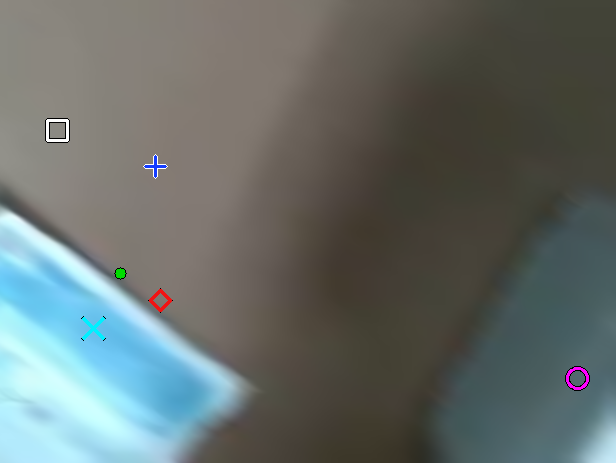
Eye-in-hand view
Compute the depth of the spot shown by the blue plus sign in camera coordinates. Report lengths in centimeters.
Around 44.7 cm
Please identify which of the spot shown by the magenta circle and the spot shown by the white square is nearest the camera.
The spot shown by the magenta circle
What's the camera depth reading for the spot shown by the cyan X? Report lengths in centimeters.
Around 44.6 cm
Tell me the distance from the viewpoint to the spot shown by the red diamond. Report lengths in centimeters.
Around 45.9 cm
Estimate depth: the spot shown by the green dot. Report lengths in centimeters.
Around 45.4 cm
